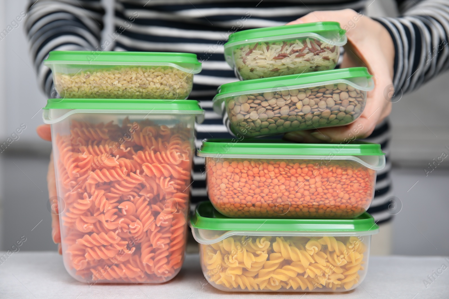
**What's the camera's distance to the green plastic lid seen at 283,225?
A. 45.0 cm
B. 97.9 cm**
A.

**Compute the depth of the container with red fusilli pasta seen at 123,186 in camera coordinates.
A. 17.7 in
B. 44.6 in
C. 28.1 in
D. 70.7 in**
A.

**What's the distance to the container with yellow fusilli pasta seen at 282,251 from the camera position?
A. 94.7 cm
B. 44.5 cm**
B.

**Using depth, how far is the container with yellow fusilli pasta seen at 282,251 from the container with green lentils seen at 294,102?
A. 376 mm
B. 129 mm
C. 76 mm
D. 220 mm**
B.

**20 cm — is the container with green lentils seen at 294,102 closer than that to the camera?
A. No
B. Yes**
A.

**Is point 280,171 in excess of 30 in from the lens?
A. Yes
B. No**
B.

